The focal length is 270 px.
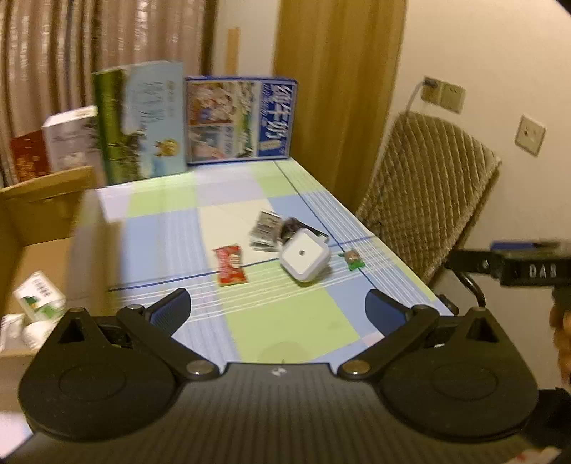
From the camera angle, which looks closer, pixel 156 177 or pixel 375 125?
pixel 156 177

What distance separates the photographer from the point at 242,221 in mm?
492

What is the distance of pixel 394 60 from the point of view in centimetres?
80.0

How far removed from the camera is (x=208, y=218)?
0.49m

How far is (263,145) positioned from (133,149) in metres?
0.34

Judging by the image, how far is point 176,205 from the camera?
1.674ft

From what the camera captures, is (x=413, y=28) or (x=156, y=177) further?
(x=413, y=28)

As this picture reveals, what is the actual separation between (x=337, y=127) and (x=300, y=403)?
37.12 inches

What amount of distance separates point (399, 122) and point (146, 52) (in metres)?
1.26

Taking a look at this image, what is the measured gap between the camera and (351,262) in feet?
1.38

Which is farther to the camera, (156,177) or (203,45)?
(203,45)

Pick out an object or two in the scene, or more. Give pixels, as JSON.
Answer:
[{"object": "box", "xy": [39, 228]}]

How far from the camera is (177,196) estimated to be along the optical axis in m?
0.54

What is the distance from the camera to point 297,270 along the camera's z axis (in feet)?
1.23

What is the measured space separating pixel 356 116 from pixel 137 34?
117.7 centimetres

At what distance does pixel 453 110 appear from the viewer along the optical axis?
0.68 metres

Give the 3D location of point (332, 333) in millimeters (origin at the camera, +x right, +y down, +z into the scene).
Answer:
(69, 137, 317)

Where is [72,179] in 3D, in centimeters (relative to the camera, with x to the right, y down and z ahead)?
(-34.1, -7.7, 33.8)
